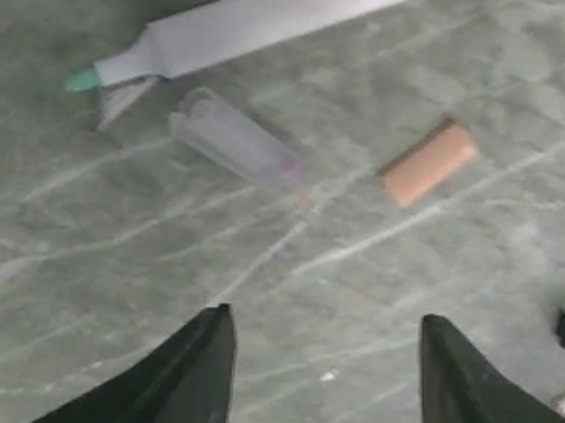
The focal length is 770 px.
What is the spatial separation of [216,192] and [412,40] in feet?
0.226

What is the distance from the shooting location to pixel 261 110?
0.669ft

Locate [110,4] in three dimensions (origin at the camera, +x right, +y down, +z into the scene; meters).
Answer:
(-0.036, -0.043, 0.166)

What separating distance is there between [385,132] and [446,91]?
0.072 feet

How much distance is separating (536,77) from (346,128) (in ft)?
0.223

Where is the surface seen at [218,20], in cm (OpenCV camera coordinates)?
(-1.4, -4.2, 17.1)

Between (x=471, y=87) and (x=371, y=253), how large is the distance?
0.072 meters

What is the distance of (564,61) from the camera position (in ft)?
0.788

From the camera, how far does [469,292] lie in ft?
1.065

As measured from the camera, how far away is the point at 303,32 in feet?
0.578

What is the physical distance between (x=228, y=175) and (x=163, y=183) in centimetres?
1.8

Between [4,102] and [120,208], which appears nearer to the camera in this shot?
[4,102]

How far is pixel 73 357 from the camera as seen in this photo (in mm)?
246

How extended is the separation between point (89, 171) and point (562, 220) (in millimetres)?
204

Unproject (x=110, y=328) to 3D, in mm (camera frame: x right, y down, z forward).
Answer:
(-53, 36, 243)

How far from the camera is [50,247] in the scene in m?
0.209

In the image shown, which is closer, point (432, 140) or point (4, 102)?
point (4, 102)

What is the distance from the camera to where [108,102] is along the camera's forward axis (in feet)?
0.603

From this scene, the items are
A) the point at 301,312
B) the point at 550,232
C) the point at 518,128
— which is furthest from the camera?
the point at 550,232

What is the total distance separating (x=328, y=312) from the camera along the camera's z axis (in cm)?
28.9

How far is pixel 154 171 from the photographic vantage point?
0.205 meters

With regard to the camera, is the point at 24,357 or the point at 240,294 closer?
the point at 24,357

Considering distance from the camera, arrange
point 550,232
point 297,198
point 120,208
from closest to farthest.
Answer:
point 120,208 → point 297,198 → point 550,232
